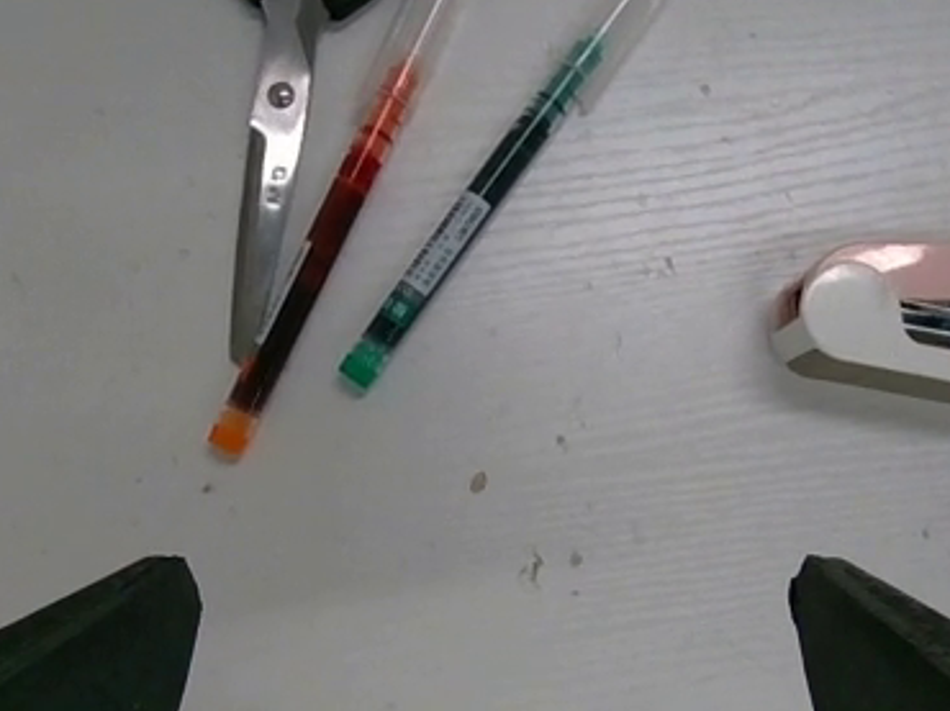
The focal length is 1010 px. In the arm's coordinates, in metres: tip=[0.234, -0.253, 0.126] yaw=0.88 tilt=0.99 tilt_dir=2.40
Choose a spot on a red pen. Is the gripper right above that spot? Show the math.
Red pen: pixel (414, 42)
Spot straight below the gripper: (476, 575)
Offset right in the picture ≈ -0.016 m
Offset up in the picture ≈ 0.142 m
Picture right, in the arm's axes = (cos(yaw), sin(yaw)) = (cos(0.88), sin(0.88)) = (0.637, 0.771)
Picture up, in the arm's axes = (-sin(yaw), cos(yaw)) = (-0.771, 0.637)
Move = offset right × picture right + offset up × picture up = -0.016 × (0.637, 0.771) + 0.142 × (-0.771, 0.637) = (-0.120, 0.078) m
Target = tip + move = (0.234, -0.253) + (-0.120, 0.078) = (0.114, -0.175) m
Distance to move = √((-0.120)² + 0.078²) = 0.143 m
Lined up (within 0.02 m)? 0.143 ≥ 0.02, so no
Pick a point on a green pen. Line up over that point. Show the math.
Green pen: pixel (614, 29)
Spot straight below the gripper: (476, 575)
Offset right in the picture ≈ 0.038 m
Offset up in the picture ≈ 0.150 m
Picture right, in the arm's axes = (cos(yaw), sin(yaw)) = (cos(0.88), sin(0.88)) = (0.637, 0.771)
Picture up, in the arm's axes = (-sin(yaw), cos(yaw)) = (-0.771, 0.637)
Move = offset right × picture right + offset up × picture up = 0.038 × (0.637, 0.771) + 0.150 × (-0.771, 0.637) = (-0.091, 0.125) m
Target = tip + move = (0.234, -0.253) + (-0.091, 0.125) = (0.143, -0.128) m
Distance to move = √((-0.091)² + 0.125²) = 0.155 m
Already lined up (within 0.02 m)? 0.155 ≥ 0.02, so no
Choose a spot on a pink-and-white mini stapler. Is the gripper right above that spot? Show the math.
Pink-and-white mini stapler: pixel (889, 314)
Spot straight below the gripper: (476, 575)
Offset right in the picture ≈ 0.103 m
Offset up in the picture ≈ 0.064 m
Picture right, in the arm's axes = (cos(yaw), sin(yaw)) = (cos(0.88), sin(0.88)) = (0.637, 0.771)
Picture up, in the arm's axes = (-sin(yaw), cos(yaw)) = (-0.771, 0.637)
Move = offset right × picture right + offset up × picture up = 0.103 × (0.637, 0.771) + 0.064 × (-0.771, 0.637) = (0.016, 0.120) m
Target = tip + move = (0.234, -0.253) + (0.016, 0.120) = (0.250, -0.133) m
Distance to move = √(0.016² + 0.120²) = 0.121 m
Lined up (within 0.02 m)? 0.121 ≥ 0.02, so no
